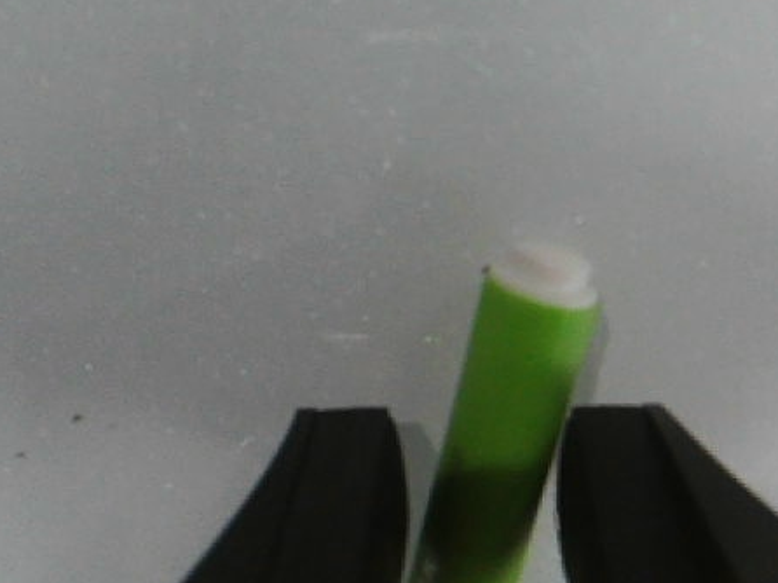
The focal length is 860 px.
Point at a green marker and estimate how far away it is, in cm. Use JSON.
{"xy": [539, 302], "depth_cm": 10.3}
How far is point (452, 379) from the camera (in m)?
0.125
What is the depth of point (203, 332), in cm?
12.6
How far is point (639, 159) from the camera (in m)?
0.119
